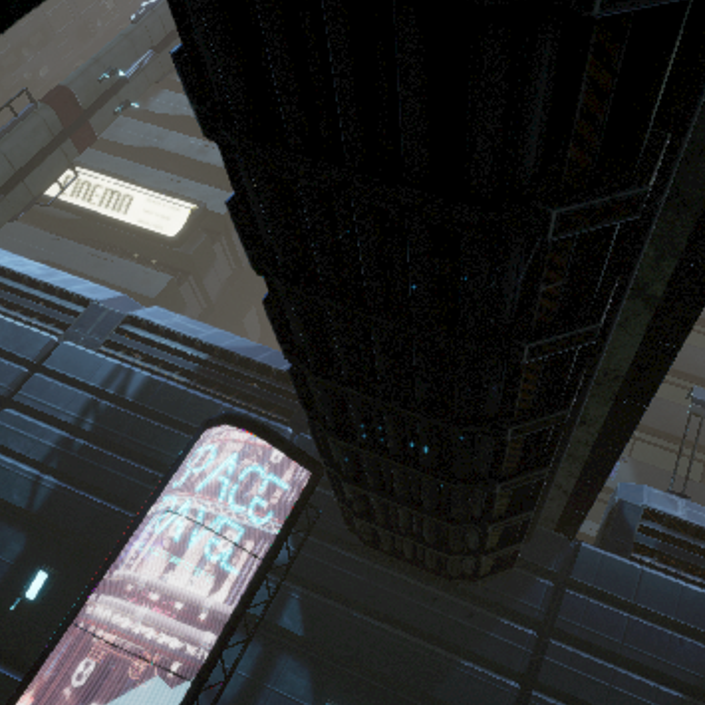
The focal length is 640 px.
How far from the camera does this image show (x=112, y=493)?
509 inches

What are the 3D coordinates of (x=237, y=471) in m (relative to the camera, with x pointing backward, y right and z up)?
(-12.88, -2.22, -2.44)

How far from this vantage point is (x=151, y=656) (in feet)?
36.7

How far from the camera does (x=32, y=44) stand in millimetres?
55273

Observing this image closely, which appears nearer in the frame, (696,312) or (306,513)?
(696,312)

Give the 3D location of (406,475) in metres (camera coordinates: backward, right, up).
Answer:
(-7.86, 0.70, -1.58)

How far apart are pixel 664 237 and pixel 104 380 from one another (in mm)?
12155

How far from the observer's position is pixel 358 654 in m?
10.5

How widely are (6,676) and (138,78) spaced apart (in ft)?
79.0

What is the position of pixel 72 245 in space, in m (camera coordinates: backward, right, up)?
(-34.44, -13.45, 4.95)

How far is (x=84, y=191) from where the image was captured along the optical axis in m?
35.9

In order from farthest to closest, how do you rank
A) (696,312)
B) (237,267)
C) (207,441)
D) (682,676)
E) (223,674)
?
(237,267), (207,441), (223,674), (682,676), (696,312)

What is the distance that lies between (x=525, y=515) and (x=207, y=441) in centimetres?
762

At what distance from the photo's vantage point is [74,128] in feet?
86.6

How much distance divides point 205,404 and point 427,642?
22.1 feet

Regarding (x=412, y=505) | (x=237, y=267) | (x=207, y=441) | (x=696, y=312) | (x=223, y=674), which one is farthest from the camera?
(x=237, y=267)

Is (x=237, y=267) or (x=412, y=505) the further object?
(x=237, y=267)

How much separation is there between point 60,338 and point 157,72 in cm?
1758

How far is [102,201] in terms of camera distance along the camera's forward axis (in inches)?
1395

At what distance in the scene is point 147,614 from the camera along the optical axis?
11617mm

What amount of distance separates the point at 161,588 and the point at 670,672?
9174mm

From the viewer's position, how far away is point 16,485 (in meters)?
13.3
